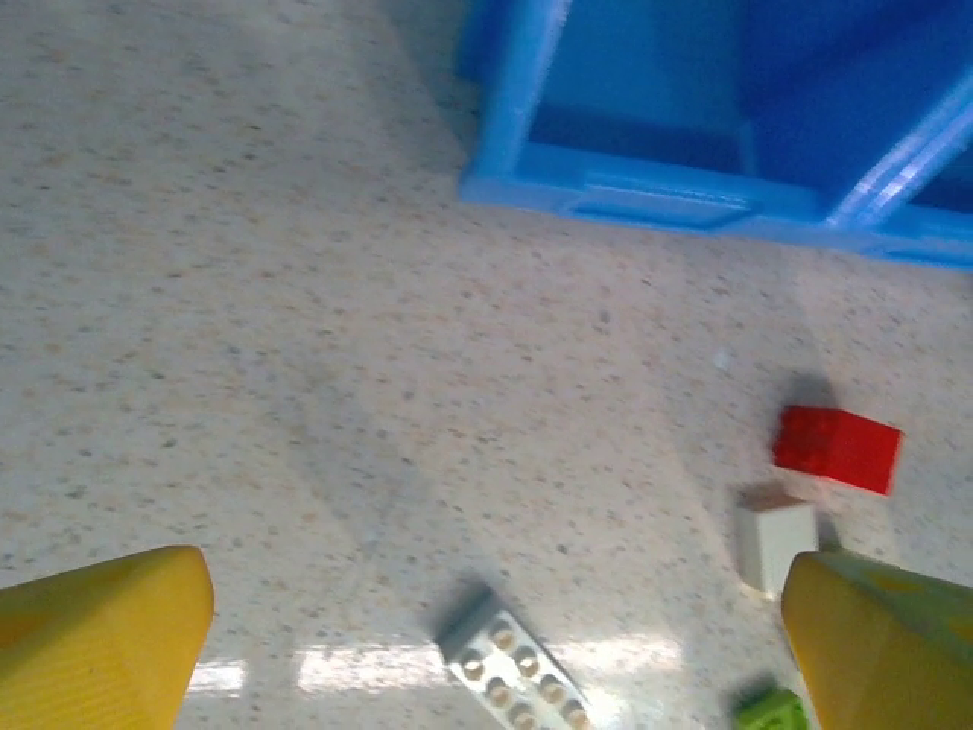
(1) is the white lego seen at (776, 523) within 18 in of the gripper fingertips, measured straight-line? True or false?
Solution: true
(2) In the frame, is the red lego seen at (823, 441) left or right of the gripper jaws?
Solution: right
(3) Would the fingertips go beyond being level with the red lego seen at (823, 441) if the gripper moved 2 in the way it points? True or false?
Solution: false
